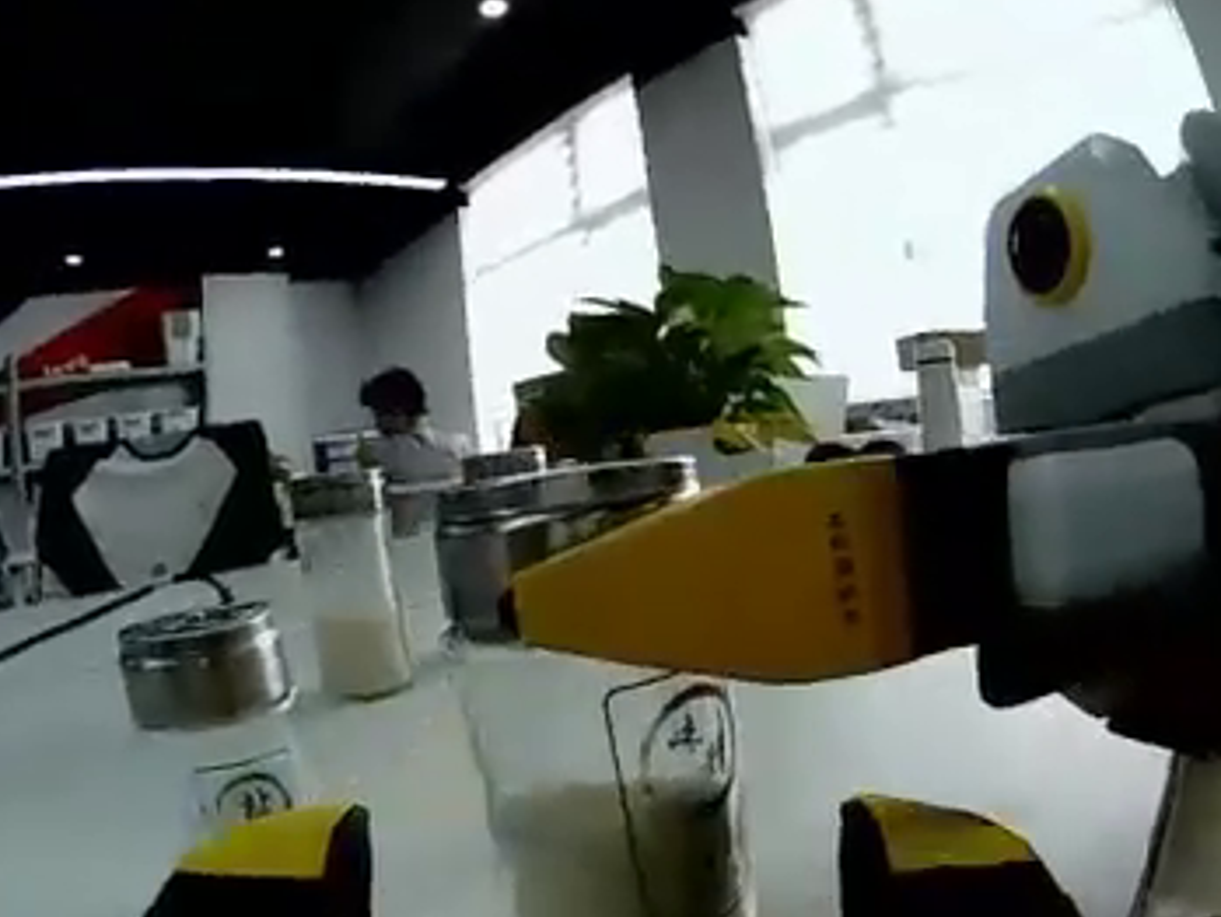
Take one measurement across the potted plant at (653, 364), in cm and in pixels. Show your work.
True size ≈ 35.4 cm
Opposite edges: (558, 364), (802, 364)
Apparent size = 802 − 558 = 244 px
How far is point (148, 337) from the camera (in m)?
4.32
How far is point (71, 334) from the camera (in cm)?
398.0
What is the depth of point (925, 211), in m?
2.23
